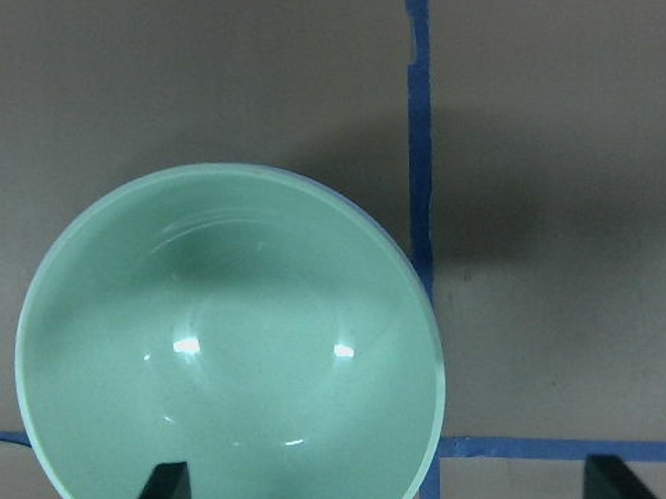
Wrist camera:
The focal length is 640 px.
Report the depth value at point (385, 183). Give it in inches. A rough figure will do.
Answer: 11 in
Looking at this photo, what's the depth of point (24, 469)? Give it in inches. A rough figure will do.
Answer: 13 in
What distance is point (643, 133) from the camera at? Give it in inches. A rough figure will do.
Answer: 11 in
